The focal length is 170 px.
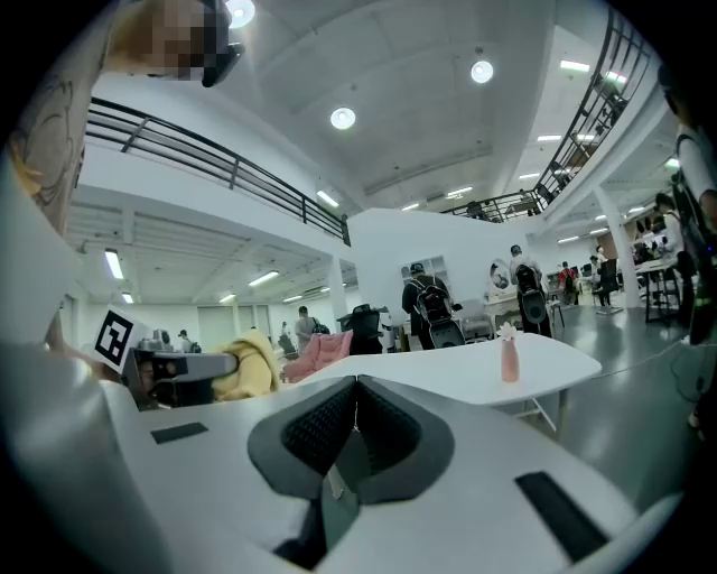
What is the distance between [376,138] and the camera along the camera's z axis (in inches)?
155.35

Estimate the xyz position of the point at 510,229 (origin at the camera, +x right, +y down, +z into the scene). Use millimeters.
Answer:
(3329, -1355, 2841)

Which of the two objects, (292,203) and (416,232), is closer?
(292,203)

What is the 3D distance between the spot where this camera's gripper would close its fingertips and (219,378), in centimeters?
19.4

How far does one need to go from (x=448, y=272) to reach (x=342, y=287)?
87.66 inches

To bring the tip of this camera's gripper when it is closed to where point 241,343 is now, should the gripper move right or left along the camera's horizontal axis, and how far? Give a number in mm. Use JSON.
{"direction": "left", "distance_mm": 153}

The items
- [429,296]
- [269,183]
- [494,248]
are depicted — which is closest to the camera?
[429,296]

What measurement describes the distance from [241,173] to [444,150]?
615.0 cm

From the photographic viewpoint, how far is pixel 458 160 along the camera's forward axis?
4.822m

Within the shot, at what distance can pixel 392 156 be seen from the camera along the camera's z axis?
4.714 metres

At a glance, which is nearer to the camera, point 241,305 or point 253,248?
point 253,248

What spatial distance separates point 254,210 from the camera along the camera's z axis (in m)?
1.994

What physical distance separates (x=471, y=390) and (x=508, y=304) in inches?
120.00

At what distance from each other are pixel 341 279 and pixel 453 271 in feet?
7.637

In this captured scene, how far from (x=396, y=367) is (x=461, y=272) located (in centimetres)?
306.6

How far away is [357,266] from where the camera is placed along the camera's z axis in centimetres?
415.2

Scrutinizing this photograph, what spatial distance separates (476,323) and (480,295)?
2.045ft

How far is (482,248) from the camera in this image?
3015mm

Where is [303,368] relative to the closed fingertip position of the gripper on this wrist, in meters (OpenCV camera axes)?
(-0.621, 0.831, 1.692)

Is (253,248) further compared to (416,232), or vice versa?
(416,232)

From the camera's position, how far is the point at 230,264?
310.3 cm

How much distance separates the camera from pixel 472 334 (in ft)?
8.875

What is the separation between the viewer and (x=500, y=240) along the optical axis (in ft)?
9.525

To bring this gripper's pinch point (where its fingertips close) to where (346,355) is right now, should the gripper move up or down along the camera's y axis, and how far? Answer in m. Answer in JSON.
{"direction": "down", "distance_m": 0.688}

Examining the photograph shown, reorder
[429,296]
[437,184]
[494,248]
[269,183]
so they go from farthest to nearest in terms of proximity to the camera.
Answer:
[437,184]
[494,248]
[269,183]
[429,296]

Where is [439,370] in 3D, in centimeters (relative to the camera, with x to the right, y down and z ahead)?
(35.0, 33.9, 64.6)

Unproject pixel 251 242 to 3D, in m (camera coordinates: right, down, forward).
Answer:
(-1.859, -0.849, 2.624)
